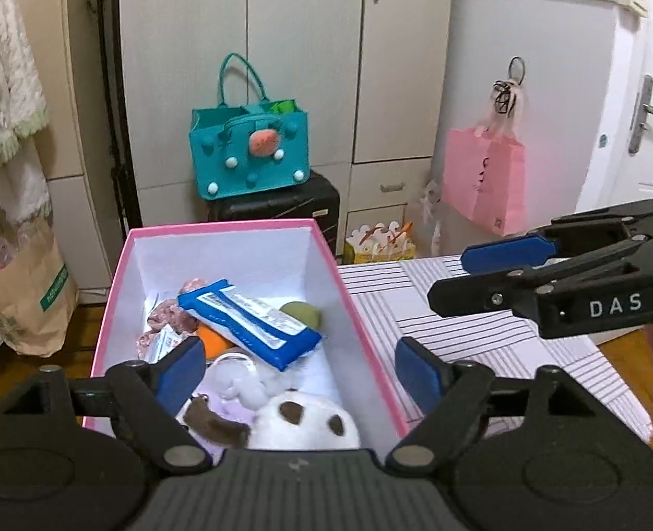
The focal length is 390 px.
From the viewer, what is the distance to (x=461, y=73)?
3.745 ft

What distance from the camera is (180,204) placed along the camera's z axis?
1.08 meters

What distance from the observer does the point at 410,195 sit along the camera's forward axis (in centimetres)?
142.9

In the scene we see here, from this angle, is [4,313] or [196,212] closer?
[4,313]

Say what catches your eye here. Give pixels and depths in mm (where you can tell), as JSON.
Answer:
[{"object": "blue plastic wipes packet", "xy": [250, 324], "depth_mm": 334}, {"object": "green ball", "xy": [304, 315], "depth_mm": 399}, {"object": "pink cardboard box", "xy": [340, 330], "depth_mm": 341}, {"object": "orange ball", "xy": [212, 337]}]

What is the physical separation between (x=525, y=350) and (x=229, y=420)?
0.35m

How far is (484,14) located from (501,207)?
61.9cm

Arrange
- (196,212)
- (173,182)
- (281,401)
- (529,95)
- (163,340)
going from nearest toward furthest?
1. (281,401)
2. (163,340)
3. (529,95)
4. (173,182)
5. (196,212)

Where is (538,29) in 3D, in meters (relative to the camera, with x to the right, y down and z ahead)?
(0.583, -0.614, 0.782)

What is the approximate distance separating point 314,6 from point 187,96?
434 millimetres

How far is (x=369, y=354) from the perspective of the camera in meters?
0.28

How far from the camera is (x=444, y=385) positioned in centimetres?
10.0

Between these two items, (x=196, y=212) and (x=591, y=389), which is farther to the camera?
(x=196, y=212)

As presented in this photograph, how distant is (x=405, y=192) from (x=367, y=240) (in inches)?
9.10

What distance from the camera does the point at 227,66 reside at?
2.984ft

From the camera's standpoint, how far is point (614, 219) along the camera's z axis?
0.551 ft

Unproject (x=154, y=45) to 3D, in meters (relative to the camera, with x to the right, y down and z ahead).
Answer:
(-0.426, -0.557, 0.799)

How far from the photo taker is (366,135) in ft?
3.96
